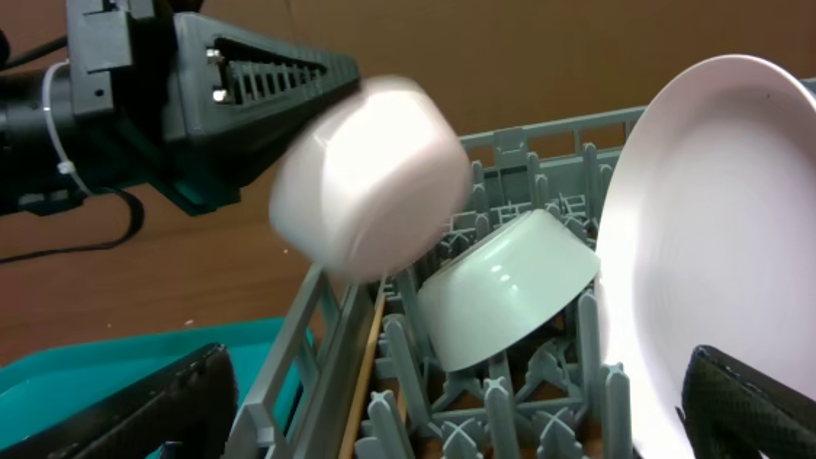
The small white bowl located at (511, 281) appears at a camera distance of 239 millimeters.
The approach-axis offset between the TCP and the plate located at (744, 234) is 114 millimeters.
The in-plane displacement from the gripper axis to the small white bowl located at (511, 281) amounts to 27 millimeters right and 67 millimeters down.
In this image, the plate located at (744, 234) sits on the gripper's right.
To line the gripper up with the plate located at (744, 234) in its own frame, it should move 128 millimeters right and 32 millimeters down.
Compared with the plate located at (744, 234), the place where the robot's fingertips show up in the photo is lower.
